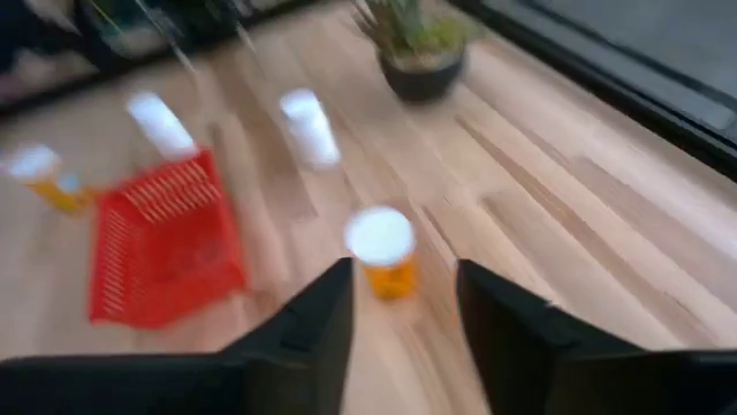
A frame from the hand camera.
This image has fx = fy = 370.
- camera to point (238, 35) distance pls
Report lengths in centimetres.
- 64.1 centimetres
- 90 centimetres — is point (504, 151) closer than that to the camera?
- yes
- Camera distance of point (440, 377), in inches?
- 10.0 inches
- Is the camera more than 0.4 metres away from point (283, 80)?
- yes
